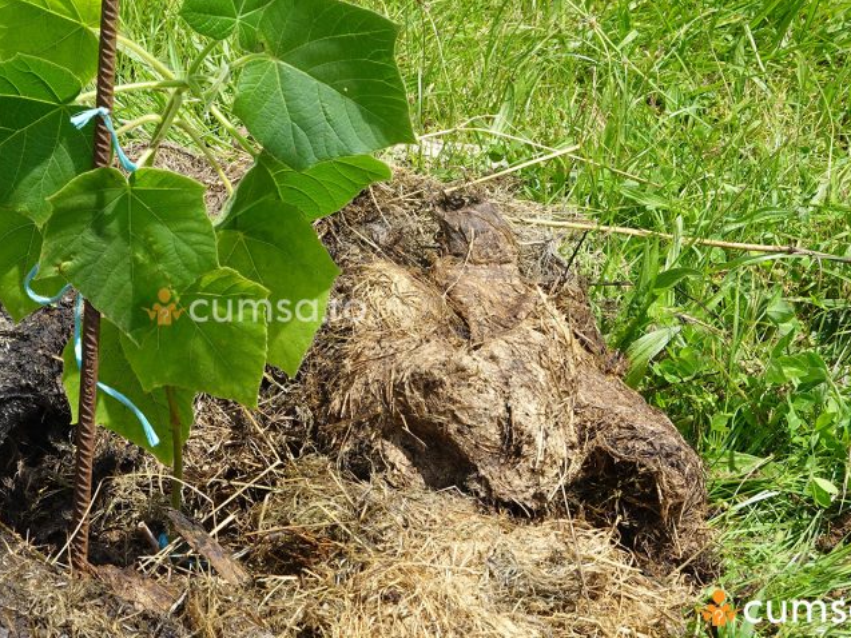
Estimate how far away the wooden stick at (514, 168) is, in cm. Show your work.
Opposite edges: (445, 191), (579, 146)
True size ≈ 30.0 cm
Size in pixels = √((579 - 445)² + (191 - 146)²) = 141 px
Focal length ≈ 1240 px
Distance from the camera = focal length · true size / size in pixels = 1240 · 30.0 / 141 = 263.8 cm
